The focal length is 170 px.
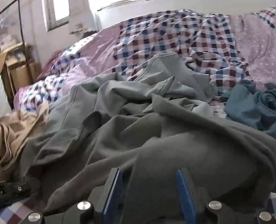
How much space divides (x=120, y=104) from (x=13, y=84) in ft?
4.235

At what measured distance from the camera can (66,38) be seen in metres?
1.272

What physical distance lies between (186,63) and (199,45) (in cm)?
15.5

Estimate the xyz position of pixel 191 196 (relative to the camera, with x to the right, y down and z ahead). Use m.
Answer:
(0.028, 0.043, 0.079)

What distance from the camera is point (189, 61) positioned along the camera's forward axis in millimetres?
604

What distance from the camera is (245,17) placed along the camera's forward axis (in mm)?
660

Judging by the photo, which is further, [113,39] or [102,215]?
[113,39]

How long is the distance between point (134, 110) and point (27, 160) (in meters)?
0.275

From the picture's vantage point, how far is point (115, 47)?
0.744 metres

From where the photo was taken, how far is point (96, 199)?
8.1cm

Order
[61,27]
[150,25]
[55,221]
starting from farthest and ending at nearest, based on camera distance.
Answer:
[61,27]
[150,25]
[55,221]

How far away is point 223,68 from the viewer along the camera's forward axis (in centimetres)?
53.7

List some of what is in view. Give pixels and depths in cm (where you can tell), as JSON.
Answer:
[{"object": "thin dark rack", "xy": [19, 14]}, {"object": "lilac dotted quilt", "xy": [269, 60], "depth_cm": 50.2}]

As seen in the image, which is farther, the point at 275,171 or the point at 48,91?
the point at 48,91

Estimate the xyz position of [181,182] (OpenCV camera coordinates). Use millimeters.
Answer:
(26, 41, 94)

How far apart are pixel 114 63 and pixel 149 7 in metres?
0.666

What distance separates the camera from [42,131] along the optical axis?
33.6 centimetres

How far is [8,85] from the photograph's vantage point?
1.162 metres
